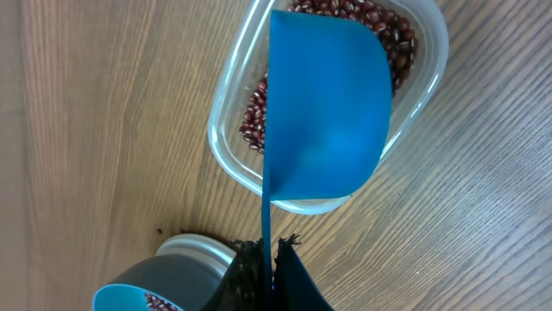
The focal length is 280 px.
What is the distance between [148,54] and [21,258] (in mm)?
527

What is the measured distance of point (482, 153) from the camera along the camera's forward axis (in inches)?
8.76

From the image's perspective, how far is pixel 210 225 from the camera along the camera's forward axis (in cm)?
34.6

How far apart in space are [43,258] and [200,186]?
41.9 cm

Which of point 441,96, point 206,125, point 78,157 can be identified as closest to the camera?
point 441,96

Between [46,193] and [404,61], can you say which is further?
[46,193]

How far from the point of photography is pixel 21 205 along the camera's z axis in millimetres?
455

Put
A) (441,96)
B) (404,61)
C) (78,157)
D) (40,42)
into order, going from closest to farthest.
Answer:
(404,61) → (441,96) → (40,42) → (78,157)

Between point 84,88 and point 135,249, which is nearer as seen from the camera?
point 84,88

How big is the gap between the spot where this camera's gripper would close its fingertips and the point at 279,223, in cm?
22.2

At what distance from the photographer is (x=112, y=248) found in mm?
431

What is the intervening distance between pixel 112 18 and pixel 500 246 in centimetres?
42.4

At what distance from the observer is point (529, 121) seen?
205 millimetres

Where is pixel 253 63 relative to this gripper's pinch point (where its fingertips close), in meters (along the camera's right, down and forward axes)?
(-0.014, -0.097, 0.097)

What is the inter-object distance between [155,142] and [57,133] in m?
0.158

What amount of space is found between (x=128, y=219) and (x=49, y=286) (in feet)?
1.101

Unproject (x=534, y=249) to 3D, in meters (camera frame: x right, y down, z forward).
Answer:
(0.224, 0.082, 0.239)

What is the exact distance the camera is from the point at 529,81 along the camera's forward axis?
19.6cm

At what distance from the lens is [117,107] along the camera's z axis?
0.318m

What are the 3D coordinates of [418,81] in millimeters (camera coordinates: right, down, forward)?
(81, -41, 156)

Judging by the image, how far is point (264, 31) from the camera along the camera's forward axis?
0.577ft

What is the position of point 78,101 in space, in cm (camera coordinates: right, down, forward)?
(-23.6, -6.3, 33.4)

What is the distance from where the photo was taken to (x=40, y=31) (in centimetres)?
30.9

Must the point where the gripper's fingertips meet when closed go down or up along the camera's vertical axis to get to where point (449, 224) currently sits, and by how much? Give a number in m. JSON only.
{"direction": "down", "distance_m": 0.029}

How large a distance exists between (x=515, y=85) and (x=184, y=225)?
361mm

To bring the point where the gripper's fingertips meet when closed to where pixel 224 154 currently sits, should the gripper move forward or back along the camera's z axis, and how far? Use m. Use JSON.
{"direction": "forward", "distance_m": 0.115}

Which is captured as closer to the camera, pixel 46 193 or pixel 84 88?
pixel 84 88
